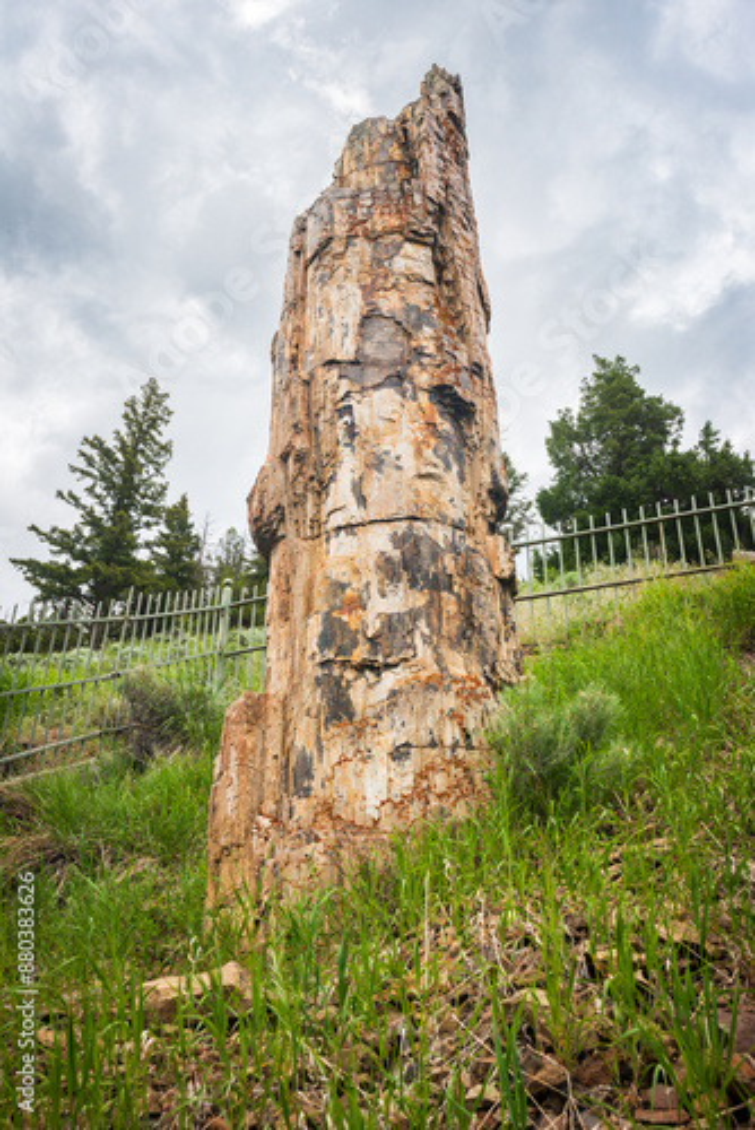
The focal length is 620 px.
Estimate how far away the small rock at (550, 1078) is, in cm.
115.3
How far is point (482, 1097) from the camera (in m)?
1.188
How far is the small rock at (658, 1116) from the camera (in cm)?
103.2
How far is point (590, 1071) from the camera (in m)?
1.158
